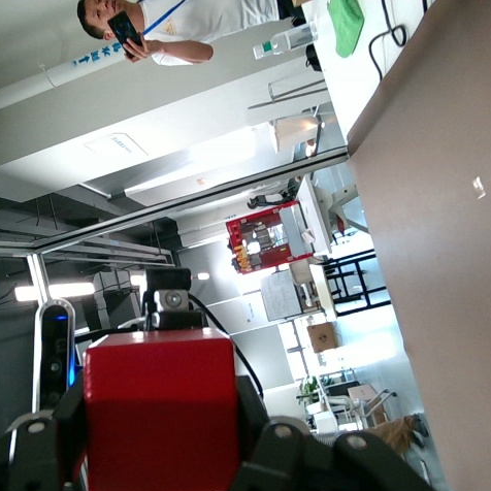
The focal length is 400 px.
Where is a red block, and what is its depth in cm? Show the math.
Position in the image: (159, 386)
Edges: (87, 416), (237, 409)
Size in pixels = √((237 - 87)² + (416 - 409)²) = 150 px
Physical size ≈ 5.0 cm
Depth = focal length × physical size / size in pixels = 400 × 5.0 / 150 = 13.3 cm
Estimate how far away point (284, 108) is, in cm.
328.5
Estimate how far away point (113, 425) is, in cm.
13.2
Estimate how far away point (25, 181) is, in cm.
352.8
